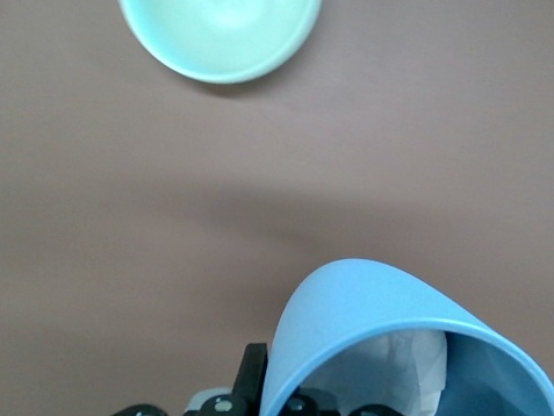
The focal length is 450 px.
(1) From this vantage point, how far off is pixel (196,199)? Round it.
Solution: 38 centimeters
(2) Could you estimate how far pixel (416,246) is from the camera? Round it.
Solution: 38 centimeters
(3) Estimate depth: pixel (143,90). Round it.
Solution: 36 centimeters
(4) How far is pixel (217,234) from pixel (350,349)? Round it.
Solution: 23 centimeters
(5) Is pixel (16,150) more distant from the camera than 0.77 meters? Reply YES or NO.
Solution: NO
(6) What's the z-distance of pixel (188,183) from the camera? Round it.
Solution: 37 centimeters
